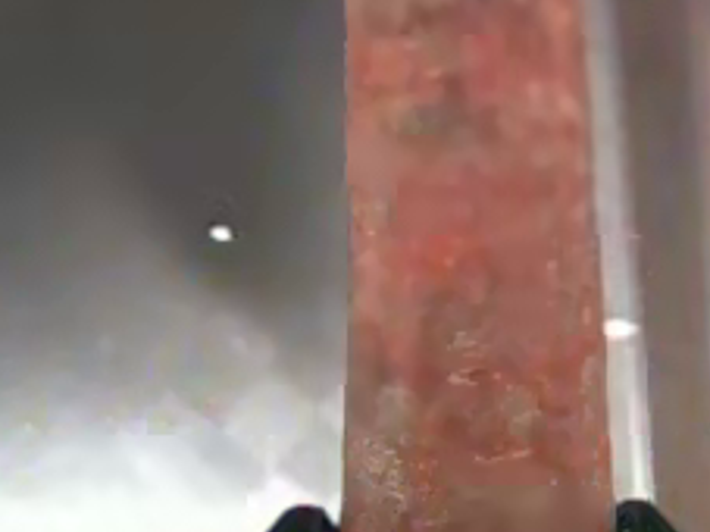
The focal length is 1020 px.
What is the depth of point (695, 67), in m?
0.197
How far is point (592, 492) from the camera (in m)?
0.081
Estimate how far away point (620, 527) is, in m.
0.089
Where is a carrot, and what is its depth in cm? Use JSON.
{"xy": [480, 499], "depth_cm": 7.8}
